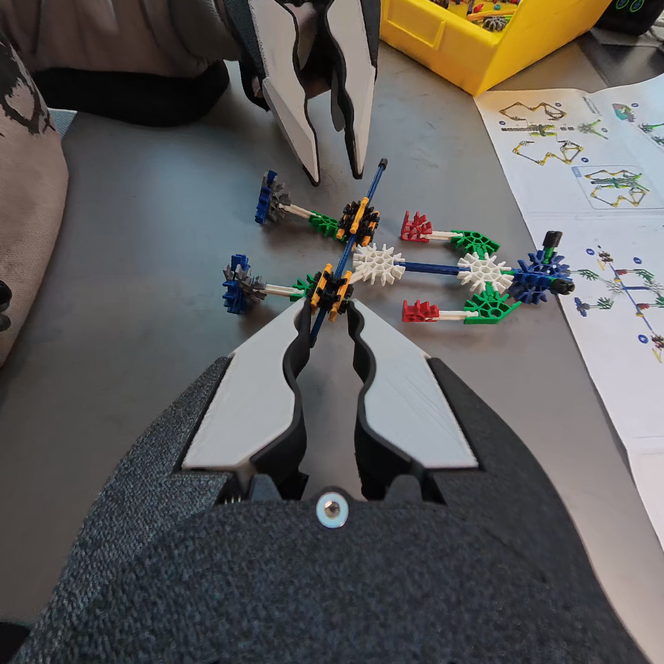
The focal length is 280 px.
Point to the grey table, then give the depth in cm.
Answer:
(144, 215), 22.3 cm

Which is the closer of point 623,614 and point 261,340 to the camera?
point 261,340

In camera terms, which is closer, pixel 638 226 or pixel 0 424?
pixel 0 424

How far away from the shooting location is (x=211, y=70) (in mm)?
275

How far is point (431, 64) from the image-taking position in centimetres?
31.7

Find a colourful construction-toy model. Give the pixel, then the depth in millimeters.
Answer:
(377, 264), 192 millimeters

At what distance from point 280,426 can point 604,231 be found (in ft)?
1.044

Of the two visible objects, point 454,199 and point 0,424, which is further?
point 454,199

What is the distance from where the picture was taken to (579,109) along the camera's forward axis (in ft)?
0.999

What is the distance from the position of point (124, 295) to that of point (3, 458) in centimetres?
10.9

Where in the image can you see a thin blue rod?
(374, 184)

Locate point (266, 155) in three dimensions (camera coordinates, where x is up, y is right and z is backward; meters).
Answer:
(0.163, -0.061, -0.257)

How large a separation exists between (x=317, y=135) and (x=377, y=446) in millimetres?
301

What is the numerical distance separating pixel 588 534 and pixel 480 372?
0.320 ft

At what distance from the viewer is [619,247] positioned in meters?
0.232

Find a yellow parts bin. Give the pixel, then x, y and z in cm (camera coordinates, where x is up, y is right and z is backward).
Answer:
[467, 54], at (27.9, 13.6, -28.0)

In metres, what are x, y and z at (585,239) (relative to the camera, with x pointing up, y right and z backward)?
(0.078, 0.213, -0.235)

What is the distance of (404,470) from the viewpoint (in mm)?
65

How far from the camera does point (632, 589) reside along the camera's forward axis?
0.142 metres

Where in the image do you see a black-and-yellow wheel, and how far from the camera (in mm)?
[330,287], 151 mm

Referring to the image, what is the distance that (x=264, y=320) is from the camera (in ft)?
0.630

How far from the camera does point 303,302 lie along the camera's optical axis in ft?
0.422
